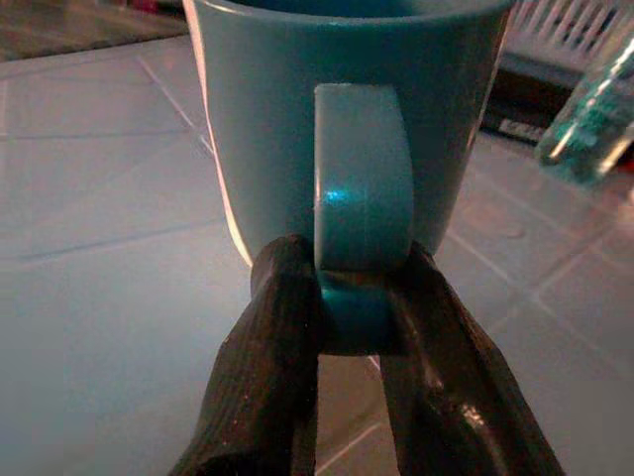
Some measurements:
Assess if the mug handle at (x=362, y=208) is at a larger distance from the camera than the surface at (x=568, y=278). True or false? False
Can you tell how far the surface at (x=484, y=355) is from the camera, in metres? It's roughly 0.063 m from the lens.
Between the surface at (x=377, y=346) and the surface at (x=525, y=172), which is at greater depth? The surface at (x=525, y=172), I'd say.
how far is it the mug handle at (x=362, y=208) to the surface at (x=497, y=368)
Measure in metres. That's roughly 0.032 m.
